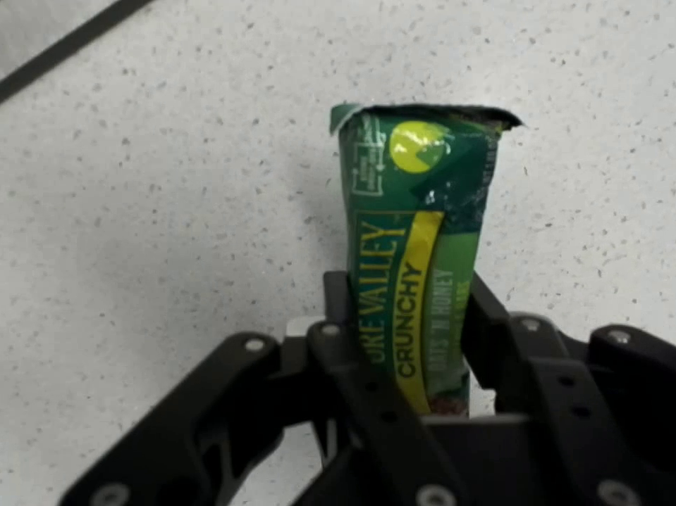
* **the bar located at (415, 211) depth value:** 13.4 cm
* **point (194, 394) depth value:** 10.1 cm
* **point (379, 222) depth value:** 13.6 cm
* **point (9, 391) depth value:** 23.7 cm
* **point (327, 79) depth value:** 20.9 cm
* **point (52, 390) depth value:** 23.9 cm
